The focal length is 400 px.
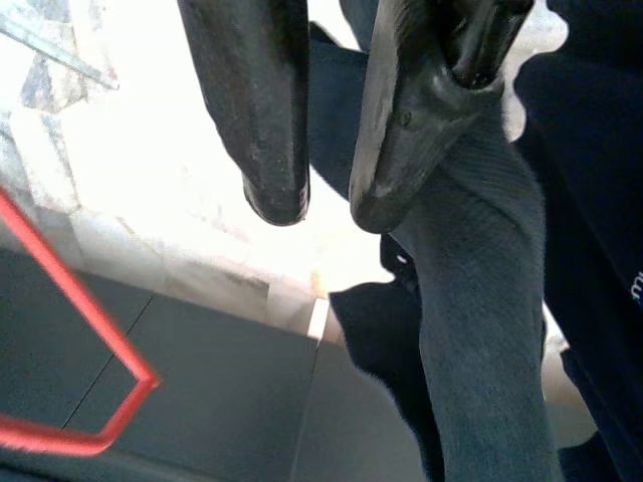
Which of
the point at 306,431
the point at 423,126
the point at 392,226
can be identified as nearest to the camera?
the point at 423,126

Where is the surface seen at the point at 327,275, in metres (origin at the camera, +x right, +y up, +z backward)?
(0.010, -0.077, -1.031)

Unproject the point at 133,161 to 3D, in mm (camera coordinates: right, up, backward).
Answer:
(-432, 192, -903)

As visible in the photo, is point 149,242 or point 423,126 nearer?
point 423,126

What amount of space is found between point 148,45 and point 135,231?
457 mm

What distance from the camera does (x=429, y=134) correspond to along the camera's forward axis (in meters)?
0.062

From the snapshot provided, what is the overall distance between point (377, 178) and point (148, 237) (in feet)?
3.464

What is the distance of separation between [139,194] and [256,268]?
336mm

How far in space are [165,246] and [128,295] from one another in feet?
0.645

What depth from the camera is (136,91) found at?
2.657ft

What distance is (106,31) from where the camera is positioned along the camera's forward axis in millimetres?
746

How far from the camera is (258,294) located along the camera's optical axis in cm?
109.8

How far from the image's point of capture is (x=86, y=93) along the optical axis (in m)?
0.824

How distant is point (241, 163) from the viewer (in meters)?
0.069

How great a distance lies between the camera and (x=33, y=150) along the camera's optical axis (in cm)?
91.9

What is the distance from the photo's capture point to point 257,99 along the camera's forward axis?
0.187ft

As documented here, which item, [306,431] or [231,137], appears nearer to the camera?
[231,137]

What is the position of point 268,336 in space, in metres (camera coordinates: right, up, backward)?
(-0.116, -0.195, -0.851)

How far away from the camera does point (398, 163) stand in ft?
0.223

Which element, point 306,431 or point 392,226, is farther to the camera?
point 306,431

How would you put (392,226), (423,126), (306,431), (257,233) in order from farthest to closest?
(257,233) > (306,431) > (392,226) > (423,126)

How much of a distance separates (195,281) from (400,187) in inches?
42.95

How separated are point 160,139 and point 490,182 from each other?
2.923 ft
